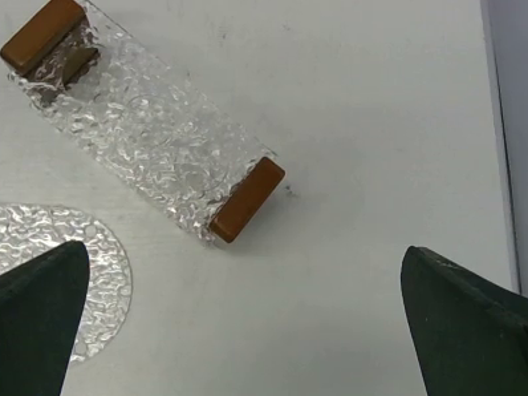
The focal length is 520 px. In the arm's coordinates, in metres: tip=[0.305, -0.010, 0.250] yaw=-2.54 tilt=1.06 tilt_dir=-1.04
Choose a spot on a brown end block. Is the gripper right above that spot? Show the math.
Brown end block: at (254, 190)
Where the gripper would land: (207, 274)
Gap right in the image ≈ 0.025 m
Gap up in the image ≈ 0.051 m
Image right, in the arm's axes = (cos(yaw), sin(yaw)) = (cos(-2.54), sin(-2.54)) = (-0.824, -0.566)
Image up, in the arm's axes = (-sin(yaw), cos(yaw)) = (0.566, -0.824)
Move = gap right × image right + gap up × image up = 0.025 × (-0.824, -0.566) + 0.051 × (0.566, -0.824) = (0.008, -0.056) m
Target = tip + move = (0.305, -0.010) + (0.008, -0.056) = (0.313, -0.066) m
Distance to move = √(0.008² + (-0.056)²) = 0.057 m
Lined up (within 0.02 m)? 0.057 ≥ 0.02, so no
